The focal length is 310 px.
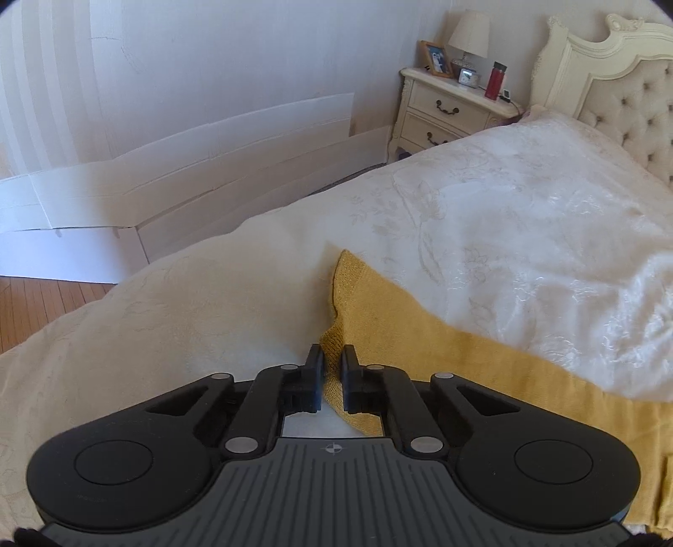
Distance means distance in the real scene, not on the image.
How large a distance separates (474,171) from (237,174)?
0.785 metres

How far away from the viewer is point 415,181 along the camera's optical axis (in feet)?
0.872

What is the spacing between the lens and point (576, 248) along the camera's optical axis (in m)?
0.307

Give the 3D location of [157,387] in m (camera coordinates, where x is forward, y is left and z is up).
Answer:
(0.111, 0.073, -0.045)

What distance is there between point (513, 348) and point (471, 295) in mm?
52

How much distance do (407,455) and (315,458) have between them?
1.9 cm

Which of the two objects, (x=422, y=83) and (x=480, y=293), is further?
(x=422, y=83)

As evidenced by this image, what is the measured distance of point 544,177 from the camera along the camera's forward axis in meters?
0.395

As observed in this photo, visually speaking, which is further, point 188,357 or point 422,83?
point 422,83

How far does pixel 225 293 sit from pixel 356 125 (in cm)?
125.9

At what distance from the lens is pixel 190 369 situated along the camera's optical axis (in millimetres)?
121

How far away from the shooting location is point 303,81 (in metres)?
0.870

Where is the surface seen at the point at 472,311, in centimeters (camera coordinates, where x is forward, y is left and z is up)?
(20.8, -10.0, -2.2)

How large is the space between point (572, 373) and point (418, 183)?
0.215 m

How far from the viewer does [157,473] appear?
0.046 m

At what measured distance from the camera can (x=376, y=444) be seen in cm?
6.1

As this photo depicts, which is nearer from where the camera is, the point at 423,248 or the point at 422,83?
the point at 423,248

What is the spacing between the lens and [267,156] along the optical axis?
3.179 ft

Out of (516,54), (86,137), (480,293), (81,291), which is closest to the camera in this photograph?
(480,293)

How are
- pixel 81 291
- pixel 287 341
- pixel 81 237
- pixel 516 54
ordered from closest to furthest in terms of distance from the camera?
pixel 287 341 < pixel 81 237 < pixel 81 291 < pixel 516 54

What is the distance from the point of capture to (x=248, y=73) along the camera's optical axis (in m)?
0.714

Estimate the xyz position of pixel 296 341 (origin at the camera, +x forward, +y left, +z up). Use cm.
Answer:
(14.8, 1.8, -2.9)

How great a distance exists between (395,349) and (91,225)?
3.023 feet
